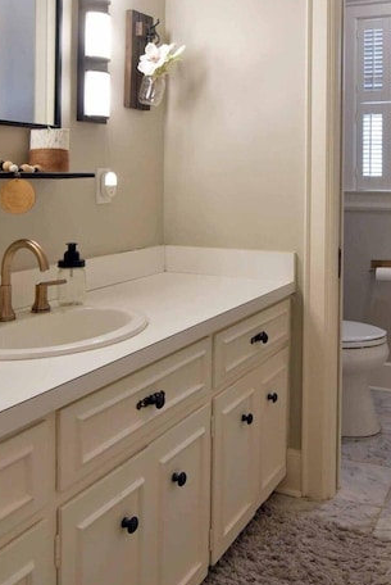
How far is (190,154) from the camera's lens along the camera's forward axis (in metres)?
2.49

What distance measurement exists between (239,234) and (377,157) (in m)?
1.37

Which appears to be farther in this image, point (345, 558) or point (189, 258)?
point (189, 258)

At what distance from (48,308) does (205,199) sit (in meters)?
0.88

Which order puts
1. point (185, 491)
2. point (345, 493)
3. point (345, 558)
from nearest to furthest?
point (185, 491), point (345, 558), point (345, 493)

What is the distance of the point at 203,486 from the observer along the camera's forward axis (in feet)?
6.07

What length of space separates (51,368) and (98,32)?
1.21 meters

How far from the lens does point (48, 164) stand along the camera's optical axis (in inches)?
73.4

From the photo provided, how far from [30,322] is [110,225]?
25.2 inches

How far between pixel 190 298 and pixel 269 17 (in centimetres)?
109

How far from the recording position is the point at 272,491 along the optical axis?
7.98ft

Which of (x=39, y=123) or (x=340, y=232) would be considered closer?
(x=39, y=123)

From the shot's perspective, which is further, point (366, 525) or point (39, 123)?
point (366, 525)

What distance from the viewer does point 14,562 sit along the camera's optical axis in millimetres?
1235

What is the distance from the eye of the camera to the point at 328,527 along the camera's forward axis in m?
2.28

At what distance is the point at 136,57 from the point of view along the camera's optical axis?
7.37 ft

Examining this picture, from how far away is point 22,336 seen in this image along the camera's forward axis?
173cm

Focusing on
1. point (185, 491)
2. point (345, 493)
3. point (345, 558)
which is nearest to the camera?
point (185, 491)

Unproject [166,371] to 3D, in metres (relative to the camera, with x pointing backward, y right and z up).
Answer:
(-1.61, -0.06, -0.18)

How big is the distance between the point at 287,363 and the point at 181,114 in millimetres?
1047

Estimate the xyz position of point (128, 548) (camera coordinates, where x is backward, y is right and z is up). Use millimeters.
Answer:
(-1539, -134, -539)

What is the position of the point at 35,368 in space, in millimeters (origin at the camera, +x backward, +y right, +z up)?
(-1356, -310, -139)

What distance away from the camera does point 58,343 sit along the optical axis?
5.96 ft
